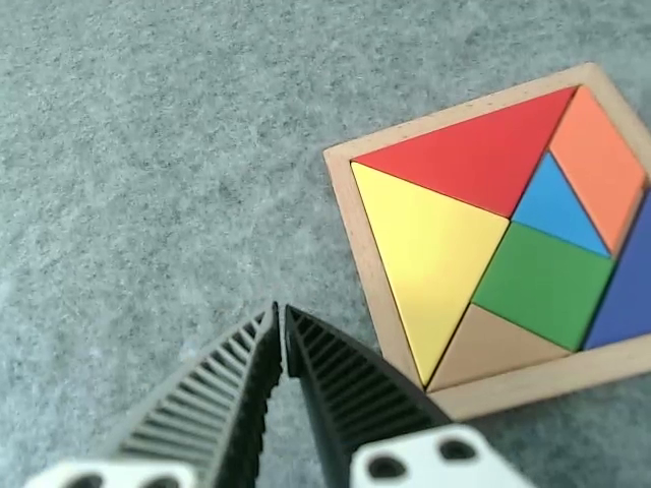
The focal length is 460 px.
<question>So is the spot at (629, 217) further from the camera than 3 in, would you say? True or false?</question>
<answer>True.</answer>
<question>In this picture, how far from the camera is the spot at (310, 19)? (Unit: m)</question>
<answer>0.260 m or so.</answer>
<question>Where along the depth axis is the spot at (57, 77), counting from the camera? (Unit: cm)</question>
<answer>The depth is 28.7 cm.</answer>
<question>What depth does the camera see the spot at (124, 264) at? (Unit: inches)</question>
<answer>8.4 in.</answer>
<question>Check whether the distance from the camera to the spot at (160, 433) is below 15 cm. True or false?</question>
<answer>True.</answer>
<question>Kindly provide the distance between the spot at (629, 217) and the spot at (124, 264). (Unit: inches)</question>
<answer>Around 8.2 in, point to point.</answer>
